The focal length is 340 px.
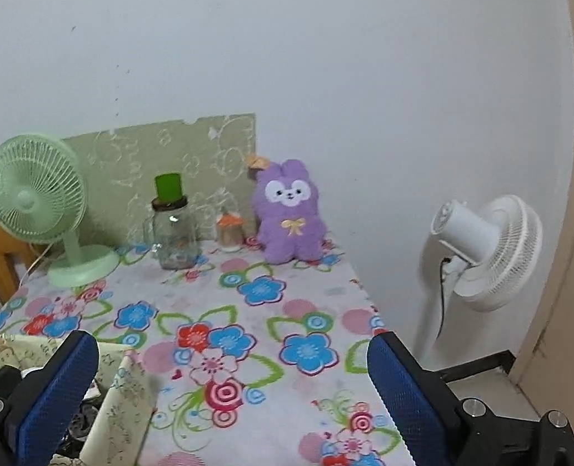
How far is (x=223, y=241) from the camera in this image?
0.726 metres

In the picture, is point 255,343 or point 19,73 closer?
point 255,343

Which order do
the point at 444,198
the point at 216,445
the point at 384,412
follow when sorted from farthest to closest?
the point at 444,198
the point at 384,412
the point at 216,445

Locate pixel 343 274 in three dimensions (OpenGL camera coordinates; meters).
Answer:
(0.107, -0.076, -0.633)

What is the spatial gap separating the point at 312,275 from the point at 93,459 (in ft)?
1.612

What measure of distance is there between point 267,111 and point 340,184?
9.33 inches

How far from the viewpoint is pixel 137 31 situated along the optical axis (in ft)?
1.921

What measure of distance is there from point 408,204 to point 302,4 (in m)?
0.541

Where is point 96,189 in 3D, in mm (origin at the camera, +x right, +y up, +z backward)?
(-440, 104, -705)

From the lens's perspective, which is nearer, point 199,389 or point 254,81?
point 199,389

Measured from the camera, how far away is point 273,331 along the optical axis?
48.6 centimetres

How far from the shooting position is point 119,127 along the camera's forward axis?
66.2 cm

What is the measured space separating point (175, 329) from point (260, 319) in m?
0.131

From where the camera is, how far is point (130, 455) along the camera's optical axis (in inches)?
10.15

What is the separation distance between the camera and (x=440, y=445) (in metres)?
0.067

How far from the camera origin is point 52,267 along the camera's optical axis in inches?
24.25

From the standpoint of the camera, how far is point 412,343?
103.5 centimetres

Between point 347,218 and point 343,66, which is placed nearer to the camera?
point 343,66

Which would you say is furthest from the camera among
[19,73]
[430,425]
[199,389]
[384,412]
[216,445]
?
[19,73]

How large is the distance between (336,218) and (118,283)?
515 millimetres

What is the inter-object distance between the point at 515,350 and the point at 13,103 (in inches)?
76.66

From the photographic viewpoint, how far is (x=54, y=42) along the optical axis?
1.796 ft

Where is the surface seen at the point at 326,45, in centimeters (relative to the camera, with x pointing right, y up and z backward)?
(9.9, 40.5, -66.5)
